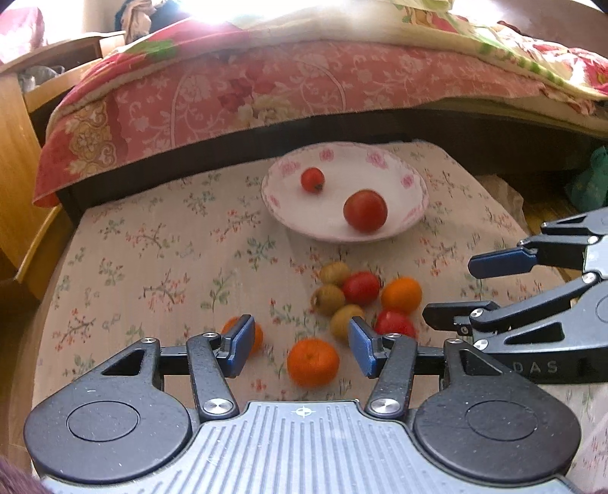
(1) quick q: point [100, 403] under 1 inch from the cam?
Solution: no
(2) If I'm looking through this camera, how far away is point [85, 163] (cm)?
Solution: Depth: 30.3 centimeters.
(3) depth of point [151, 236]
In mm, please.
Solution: That's 302 millimeters.
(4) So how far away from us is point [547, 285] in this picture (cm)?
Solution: It's 22.5 centimeters away.
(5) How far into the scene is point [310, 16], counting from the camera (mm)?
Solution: Approximately 292 millimeters.
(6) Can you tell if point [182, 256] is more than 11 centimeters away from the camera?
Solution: yes
